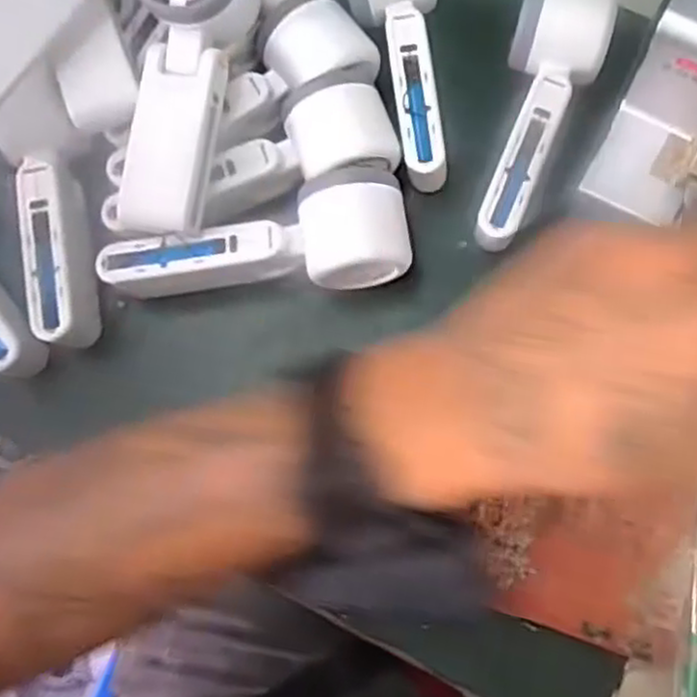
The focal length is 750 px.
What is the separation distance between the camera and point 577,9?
39.8 centimetres

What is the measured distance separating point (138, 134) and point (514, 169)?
0.202 meters

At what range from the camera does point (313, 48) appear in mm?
415

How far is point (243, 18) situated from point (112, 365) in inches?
8.33

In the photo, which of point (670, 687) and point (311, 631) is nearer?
point (670, 687)

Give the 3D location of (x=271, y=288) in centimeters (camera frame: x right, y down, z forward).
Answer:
(-4.4, -3.7, 44.6)

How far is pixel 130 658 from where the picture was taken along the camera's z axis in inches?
21.73

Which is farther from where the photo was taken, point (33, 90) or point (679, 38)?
point (33, 90)

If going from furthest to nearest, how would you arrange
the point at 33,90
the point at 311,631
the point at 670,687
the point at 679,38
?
the point at 311,631
the point at 33,90
the point at 670,687
the point at 679,38

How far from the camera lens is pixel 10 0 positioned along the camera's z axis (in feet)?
1.261

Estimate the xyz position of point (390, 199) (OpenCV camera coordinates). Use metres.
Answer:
(0.024, -0.084, 0.410)

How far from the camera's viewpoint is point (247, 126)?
16.76 inches

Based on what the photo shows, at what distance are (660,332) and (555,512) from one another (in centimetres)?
17.0

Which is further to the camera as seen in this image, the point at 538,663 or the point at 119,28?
the point at 119,28

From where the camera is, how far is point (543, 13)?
403 millimetres

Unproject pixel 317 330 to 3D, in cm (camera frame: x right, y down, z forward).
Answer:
(-1.7, -1.3, 44.5)

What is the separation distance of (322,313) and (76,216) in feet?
0.482

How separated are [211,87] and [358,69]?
87 mm

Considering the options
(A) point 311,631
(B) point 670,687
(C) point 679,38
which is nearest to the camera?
(C) point 679,38

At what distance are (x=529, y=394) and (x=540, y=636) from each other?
0.202 m

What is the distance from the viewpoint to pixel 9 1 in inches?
15.13

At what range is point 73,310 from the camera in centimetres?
41.3

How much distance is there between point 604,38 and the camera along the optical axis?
15.70 inches
